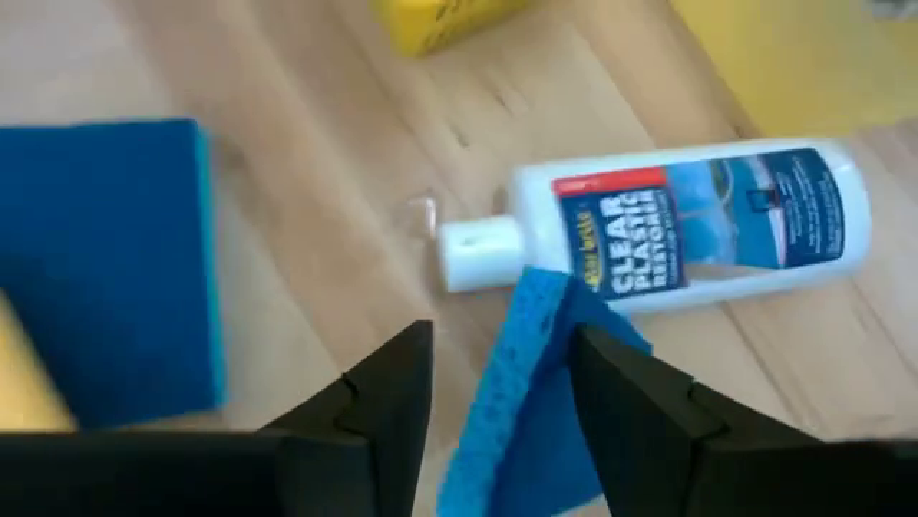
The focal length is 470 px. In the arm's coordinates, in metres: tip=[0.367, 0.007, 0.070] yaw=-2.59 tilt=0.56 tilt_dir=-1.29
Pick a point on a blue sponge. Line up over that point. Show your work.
Blue sponge: at (534, 376)
Spot straight below the gripper: (503, 340)
Error right in the picture ≈ 0.006 m
Error up in the picture ≈ -0.008 m
Picture right, in the arm's axes = (cos(yaw), sin(yaw)) = (cos(-2.59), sin(-2.59)) = (-0.852, -0.524)
Picture up, in the arm's axes = (-sin(yaw), cos(yaw)) = (0.524, -0.852)
Move = error right * picture right + error up * picture up = 0.006 * (-0.852, -0.524) + (-0.008) * (0.524, -0.852) = (-0.009, 0.004) m
Target = tip + move = (0.367, 0.007) + (-0.009, 0.004) = (0.358, 0.011) m
Length of the move = sqrt((-0.009)^2 + 0.004^2) = 0.010 m
Lined up already (within 0.02 m)? 0.010 < 0.02, so yes
